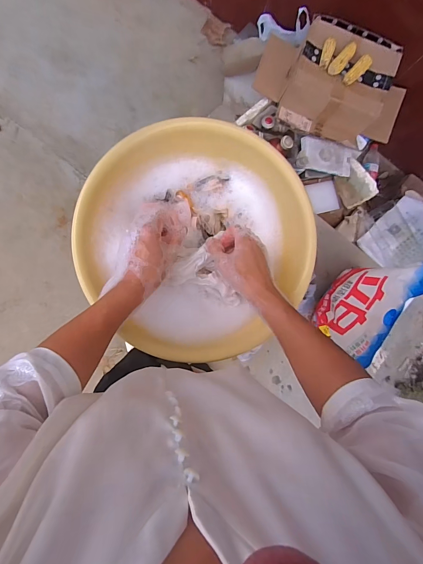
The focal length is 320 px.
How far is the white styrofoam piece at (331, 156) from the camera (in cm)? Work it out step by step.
Opposite edges: (300, 139), (359, 154)
True size ≈ 22.8 cm
Apparent size = √((359 - 300)² + (154 - 139)²) = 61 px
Depth = focal length × true size / apparent size = 320 × 22.8 / 61 = 119.6 cm
